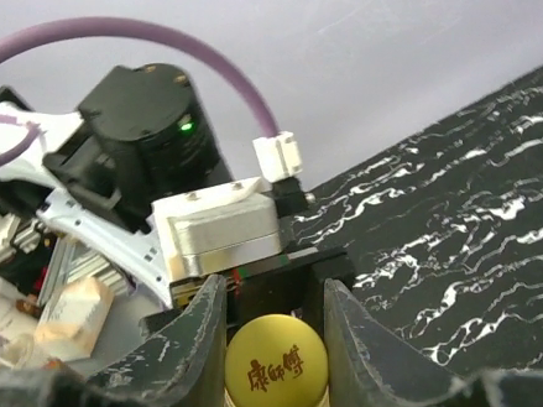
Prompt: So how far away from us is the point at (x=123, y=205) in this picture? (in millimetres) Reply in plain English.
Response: I'd estimate 324 mm.

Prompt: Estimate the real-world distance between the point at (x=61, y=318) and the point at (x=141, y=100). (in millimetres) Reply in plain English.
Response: The distance is about 709 mm.

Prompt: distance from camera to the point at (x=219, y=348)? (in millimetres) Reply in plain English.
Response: 90 mm, roughly.

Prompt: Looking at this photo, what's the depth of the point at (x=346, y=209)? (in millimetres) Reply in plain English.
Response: Approximately 760 mm.

